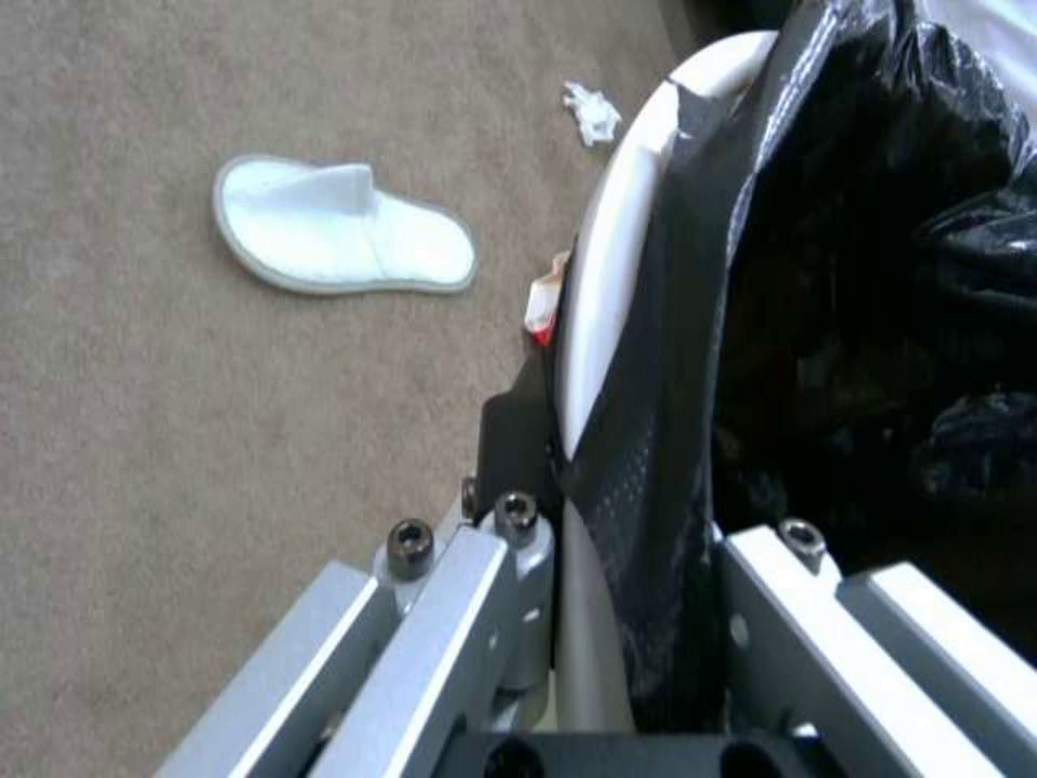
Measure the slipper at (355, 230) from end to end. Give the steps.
Real span ≈ 26.6 cm
Edge pixels: (215, 218), (470, 240)
Span in pixels = sqrt((470 - 215)^2 + (240 - 218)^2) = 256 px
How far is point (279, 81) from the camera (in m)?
0.555
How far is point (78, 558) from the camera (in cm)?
33.9
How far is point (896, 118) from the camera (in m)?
0.159
